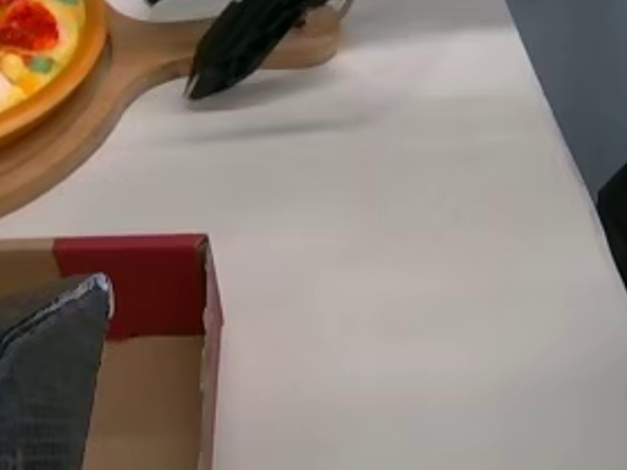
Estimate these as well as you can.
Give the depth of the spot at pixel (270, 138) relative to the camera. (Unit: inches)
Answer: Looks like 14.5 in.
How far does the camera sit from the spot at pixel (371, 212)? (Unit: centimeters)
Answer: The depth is 33.9 cm.
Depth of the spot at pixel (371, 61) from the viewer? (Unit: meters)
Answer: 0.399 m, roughly.
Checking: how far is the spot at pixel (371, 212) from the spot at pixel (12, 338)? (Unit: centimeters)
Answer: ~26.8 cm
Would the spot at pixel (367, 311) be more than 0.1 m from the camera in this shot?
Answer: yes
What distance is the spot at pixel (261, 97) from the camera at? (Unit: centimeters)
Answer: Maybe 38.6 cm.
